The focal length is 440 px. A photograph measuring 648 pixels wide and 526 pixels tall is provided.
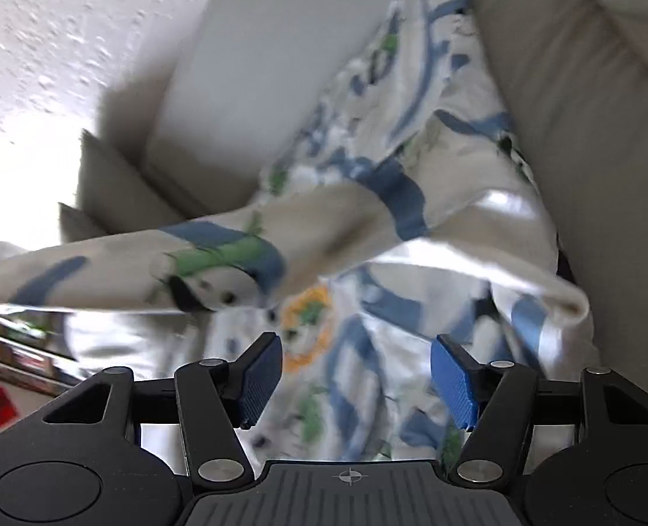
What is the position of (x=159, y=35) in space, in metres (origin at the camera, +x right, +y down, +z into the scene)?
(-0.354, -0.470, 0.782)

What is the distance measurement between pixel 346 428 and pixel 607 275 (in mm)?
225

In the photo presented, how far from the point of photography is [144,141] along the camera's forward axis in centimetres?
99.9

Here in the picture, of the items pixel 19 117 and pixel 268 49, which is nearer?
pixel 268 49

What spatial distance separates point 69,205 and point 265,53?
65.3 cm

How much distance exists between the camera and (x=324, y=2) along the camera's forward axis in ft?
1.852

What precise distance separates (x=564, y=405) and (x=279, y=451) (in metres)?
0.374

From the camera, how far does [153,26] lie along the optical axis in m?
0.763

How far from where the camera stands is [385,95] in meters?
0.454

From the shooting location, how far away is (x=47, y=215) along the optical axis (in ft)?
4.242

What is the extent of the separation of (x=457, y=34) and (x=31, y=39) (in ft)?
3.097

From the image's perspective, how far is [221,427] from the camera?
7.1 cm

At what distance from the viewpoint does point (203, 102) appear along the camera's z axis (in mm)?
764

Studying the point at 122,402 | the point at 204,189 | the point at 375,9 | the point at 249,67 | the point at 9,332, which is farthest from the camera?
the point at 9,332

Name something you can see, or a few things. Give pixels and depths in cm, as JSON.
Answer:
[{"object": "grey sofa", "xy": [641, 167], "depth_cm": 17.4}]

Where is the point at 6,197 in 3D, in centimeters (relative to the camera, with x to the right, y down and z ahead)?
(-110.3, -21.5, 120.6)

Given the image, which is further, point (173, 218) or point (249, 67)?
point (173, 218)

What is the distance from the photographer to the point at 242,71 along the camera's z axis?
2.272 ft
